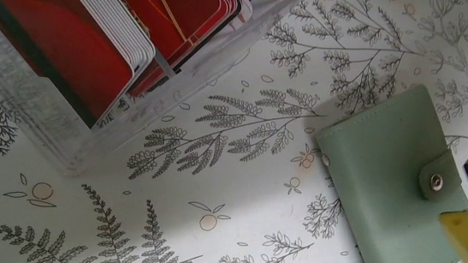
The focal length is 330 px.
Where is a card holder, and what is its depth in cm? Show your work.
Position in the image: (388, 157)
Edges: (347, 217), (457, 173)
Size in pixels = √((457 - 347)² + (217 - 173)²) = 118 px
Actual size ≈ 7.1 cm
Depth = focal length × actual size / size in pixels = 330 × 7.1 / 118 = 19.9 cm
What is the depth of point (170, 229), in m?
0.158
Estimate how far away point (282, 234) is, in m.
0.180
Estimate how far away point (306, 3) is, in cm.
19.1
